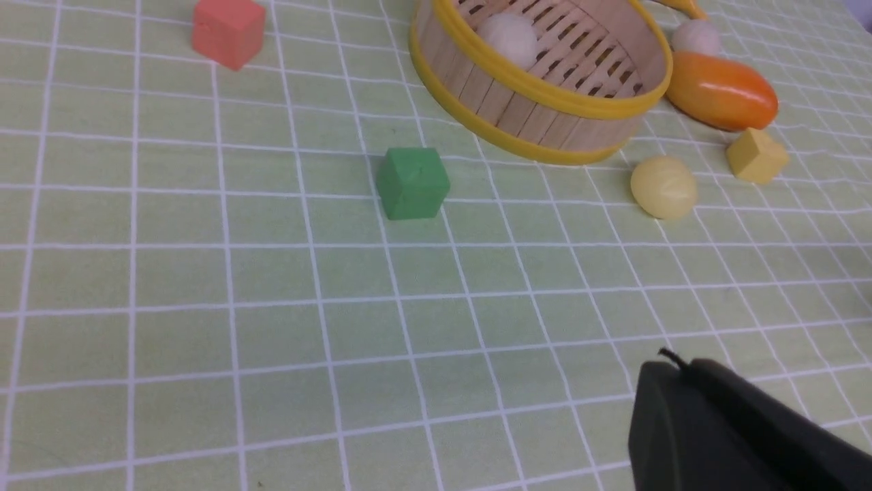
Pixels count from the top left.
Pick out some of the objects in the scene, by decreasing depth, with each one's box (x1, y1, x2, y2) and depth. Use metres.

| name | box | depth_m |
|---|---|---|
| white egg | [671, 19, 721, 56] | 0.665 |
| orange butternut squash | [666, 51, 779, 132] | 0.576 |
| brown basket | [410, 0, 672, 164] | 0.563 |
| yellow cube | [726, 128, 790, 184] | 0.559 |
| beige ball | [630, 155, 698, 220] | 0.482 |
| white egg | [477, 13, 538, 71] | 0.472 |
| red cube | [192, 0, 266, 71] | 0.413 |
| green cube | [376, 148, 450, 220] | 0.389 |

